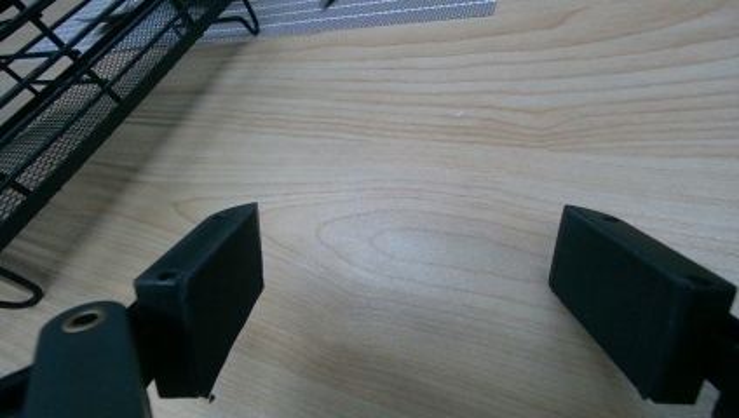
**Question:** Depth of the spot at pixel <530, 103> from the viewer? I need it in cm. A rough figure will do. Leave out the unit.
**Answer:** 14

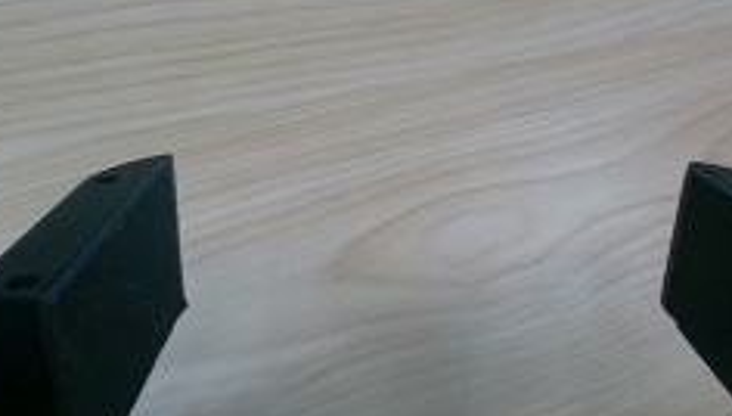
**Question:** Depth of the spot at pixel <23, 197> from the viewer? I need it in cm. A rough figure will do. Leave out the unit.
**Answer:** 14

